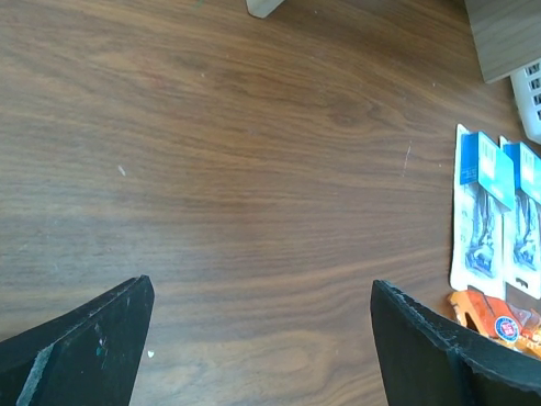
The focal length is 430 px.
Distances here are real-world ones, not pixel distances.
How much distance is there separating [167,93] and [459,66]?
1.342 feet

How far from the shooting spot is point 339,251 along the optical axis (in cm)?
33.7

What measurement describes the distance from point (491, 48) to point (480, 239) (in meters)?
0.270

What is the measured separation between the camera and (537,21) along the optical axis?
513 millimetres

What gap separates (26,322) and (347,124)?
28.2cm

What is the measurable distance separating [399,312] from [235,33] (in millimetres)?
267

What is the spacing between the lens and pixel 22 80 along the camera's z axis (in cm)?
22.6

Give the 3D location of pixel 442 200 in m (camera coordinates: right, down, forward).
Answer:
(0.181, -0.003, 0.444)

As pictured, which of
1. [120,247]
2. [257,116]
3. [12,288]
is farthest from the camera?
[257,116]

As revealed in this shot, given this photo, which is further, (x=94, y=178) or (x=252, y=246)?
(x=252, y=246)

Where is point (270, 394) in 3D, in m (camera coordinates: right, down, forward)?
(0.000, 0.124, 0.272)

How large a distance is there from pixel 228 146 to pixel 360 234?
0.137 meters

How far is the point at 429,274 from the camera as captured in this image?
1.323ft

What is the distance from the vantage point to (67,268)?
0.218 m

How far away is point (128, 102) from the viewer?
25.9cm

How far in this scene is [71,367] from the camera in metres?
0.091

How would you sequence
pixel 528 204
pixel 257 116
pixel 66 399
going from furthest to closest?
pixel 528 204 > pixel 257 116 > pixel 66 399

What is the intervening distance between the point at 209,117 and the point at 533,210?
475 millimetres

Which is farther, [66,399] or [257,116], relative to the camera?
[257,116]

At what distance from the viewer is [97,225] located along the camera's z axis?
0.232 m

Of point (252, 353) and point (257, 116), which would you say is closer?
point (252, 353)

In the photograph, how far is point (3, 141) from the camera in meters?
0.215

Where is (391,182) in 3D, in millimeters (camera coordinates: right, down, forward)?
(113, -19, 397)
